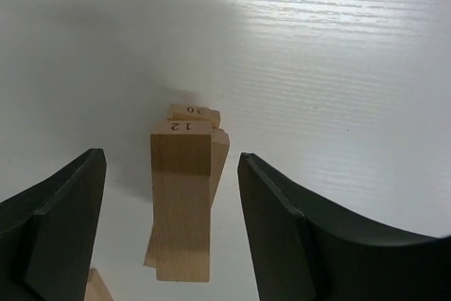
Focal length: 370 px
width of the wooden block at 182,144 in scene:
0.024 m
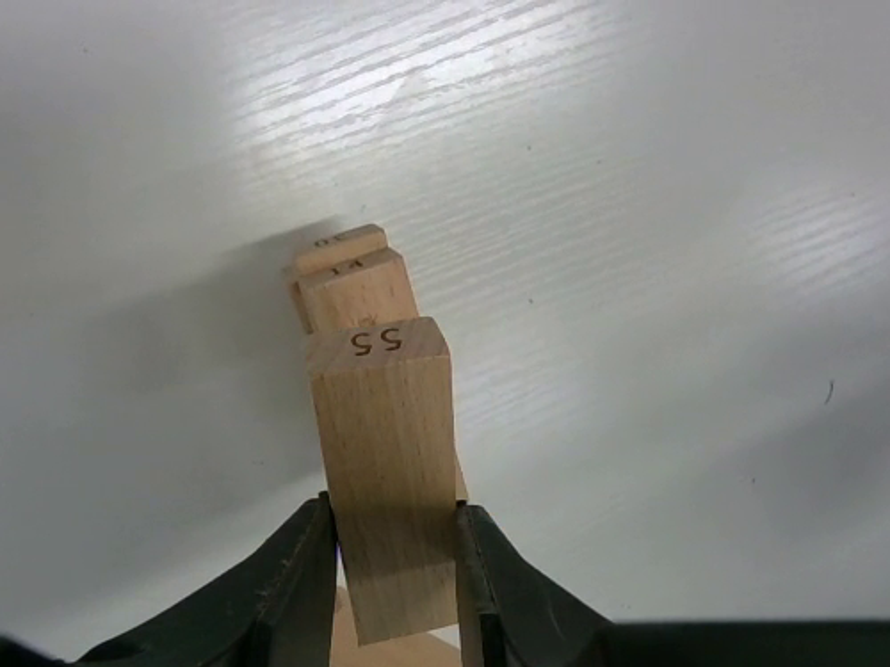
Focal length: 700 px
width of the block at 378,377 in scene:
0.023 m
